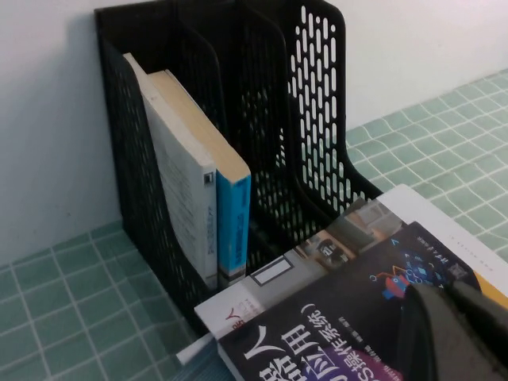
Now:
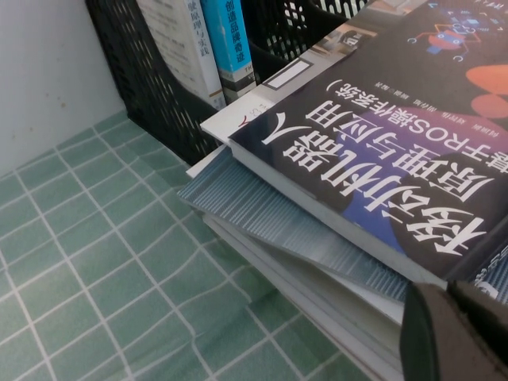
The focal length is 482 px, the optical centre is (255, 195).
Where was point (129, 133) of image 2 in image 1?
[121, 247]
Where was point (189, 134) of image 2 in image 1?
[177, 280]
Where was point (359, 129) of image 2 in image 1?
[321, 365]
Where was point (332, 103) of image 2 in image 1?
[303, 328]
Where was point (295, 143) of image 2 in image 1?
[270, 365]
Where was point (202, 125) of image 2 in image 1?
[195, 308]
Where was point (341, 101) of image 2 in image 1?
[311, 329]
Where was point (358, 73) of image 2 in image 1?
[328, 301]
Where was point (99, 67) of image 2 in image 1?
[109, 187]
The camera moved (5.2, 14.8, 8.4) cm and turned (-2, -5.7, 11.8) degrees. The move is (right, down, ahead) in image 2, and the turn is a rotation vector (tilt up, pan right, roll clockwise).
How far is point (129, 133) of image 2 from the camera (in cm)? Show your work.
Match in image 1: (121, 247)
Lens distortion: small
With the camera's turn undone = (121, 247) rotated by (2, 5.7, -11.8) degrees = (183, 250)
Parallax in y = 250 - 133 = 117 px
Pixels from centre = 250 - 195 = 55 px
Depth = (focal length · move down - pixels from centre · move ahead) / parallax = (482 · 14.8 - 55 · 8.4) / 117 = (7133.6 - 462) / 117 = 6671.6 / 117 = 57.0 cm
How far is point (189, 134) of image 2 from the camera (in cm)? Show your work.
Match in image 1: (177, 280)
Lens distortion: small
With the camera's turn undone = (177, 280) rotated by (2, 5.7, -11.8) degrees = (243, 271)
Parallax in y = 271 - 134 = 137 px
Pixels from centre = 271 - 195 = 76 px
Depth = (focal length · move down - pixels from centre · move ahead) / parallax = (482 · 14.8 - 76 · 8.4) / 137 = (7133.6 - 638.4) / 137 = 6495.2 / 137 = 47.4 cm
